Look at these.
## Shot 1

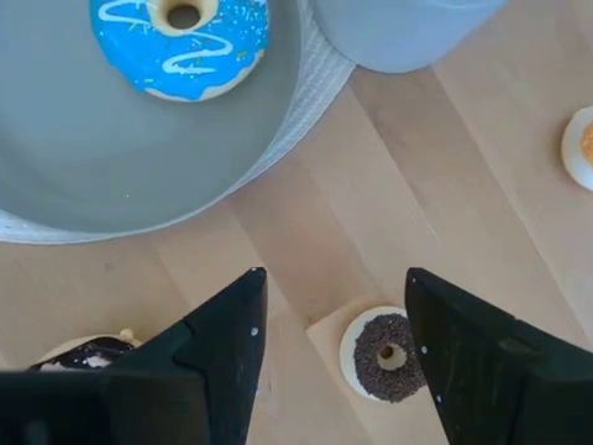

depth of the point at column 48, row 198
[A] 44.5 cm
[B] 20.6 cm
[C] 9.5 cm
[B] 20.6 cm

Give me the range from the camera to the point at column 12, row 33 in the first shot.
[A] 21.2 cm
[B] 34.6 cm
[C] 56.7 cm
[A] 21.2 cm

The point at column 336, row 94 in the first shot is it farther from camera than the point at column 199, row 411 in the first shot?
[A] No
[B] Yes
[B] Yes

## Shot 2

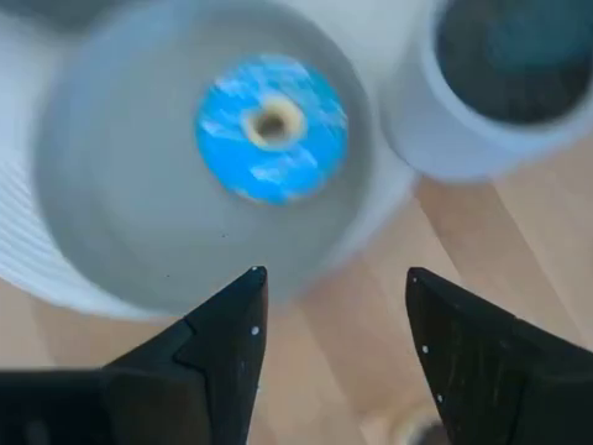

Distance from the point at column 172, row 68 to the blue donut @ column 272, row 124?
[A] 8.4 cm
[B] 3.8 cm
[A] 8.4 cm

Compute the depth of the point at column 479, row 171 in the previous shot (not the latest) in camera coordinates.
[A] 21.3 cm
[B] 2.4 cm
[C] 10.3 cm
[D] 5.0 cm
[A] 21.3 cm

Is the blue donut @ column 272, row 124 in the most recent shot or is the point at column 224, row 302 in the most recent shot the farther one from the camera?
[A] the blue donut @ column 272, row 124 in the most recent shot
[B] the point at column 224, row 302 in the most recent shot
[A] the blue donut @ column 272, row 124 in the most recent shot

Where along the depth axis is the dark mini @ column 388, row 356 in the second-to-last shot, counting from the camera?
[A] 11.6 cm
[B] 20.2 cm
[B] 20.2 cm

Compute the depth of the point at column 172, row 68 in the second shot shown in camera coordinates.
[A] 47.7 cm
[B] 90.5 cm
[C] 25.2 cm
[C] 25.2 cm

